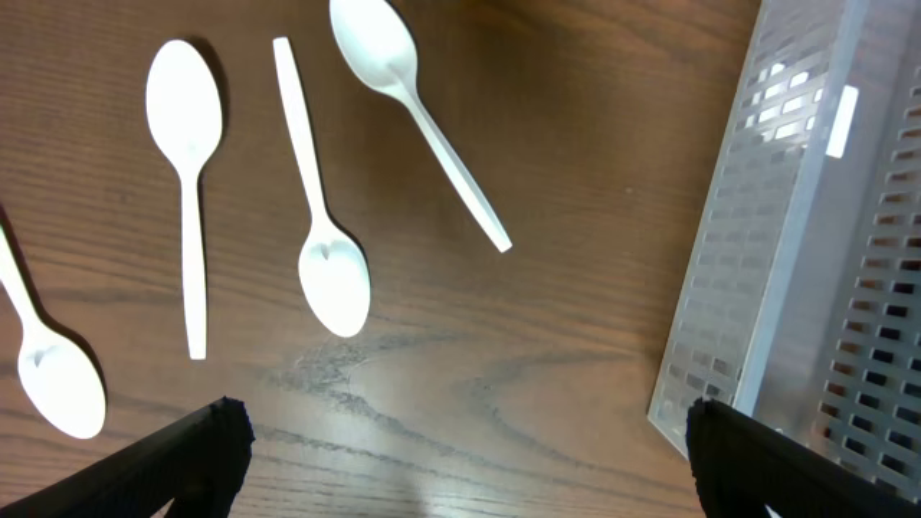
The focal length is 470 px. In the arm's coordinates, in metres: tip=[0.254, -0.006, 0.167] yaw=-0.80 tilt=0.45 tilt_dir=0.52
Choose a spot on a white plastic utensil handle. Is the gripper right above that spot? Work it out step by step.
White plastic utensil handle: at (193, 246)
Spot straight below the gripper: (425, 310)
Gap right in the picture ≈ -0.127 m
Gap up in the picture ≈ 0.036 m
Picture right, in the arm's axes = (cos(yaw), sin(yaw)) = (cos(-0.80), sin(-0.80)) = (0.697, -0.717)
Picture up, in the arm's axes = (-sin(yaw), cos(yaw)) = (0.717, 0.697)
Move = gap right * picture right + gap up * picture up = -0.127 * (0.697, -0.717) + 0.036 * (0.717, 0.697) = (-0.063, 0.116) m
Goal = tip + move = (0.254, -0.006) + (-0.063, 0.116) = (0.191, 0.110) m
Distance to move = sqrt((-0.063)^2 + 0.116^2) = 0.132 m
Lined up (within 0.02 m)? 0.132 >= 0.02, so no
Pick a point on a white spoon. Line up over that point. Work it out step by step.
White spoon: at (331, 264)
Spot straight below the gripper: (425, 310)
Gap right in the picture ≈ -0.053 m
Gap up in the picture ≈ 0.027 m
Picture right, in the arm's axes = (cos(yaw), sin(yaw)) = (cos(-0.80), sin(-0.80)) = (0.697, -0.717)
Picture up, in the arm's axes = (-sin(yaw), cos(yaw)) = (0.717, 0.697)
Move = gap right * picture right + gap up * picture up = -0.053 * (0.697, -0.717) + 0.027 * (0.717, 0.697) = (-0.018, 0.057) m
Goal = tip + move = (0.254, -0.006) + (-0.018, 0.057) = (0.236, 0.051) m
Distance to move = sqrt((-0.018)^2 + 0.057^2) = 0.060 m
Lined up already (within 0.02 m)? 0.060 >= 0.02, so no
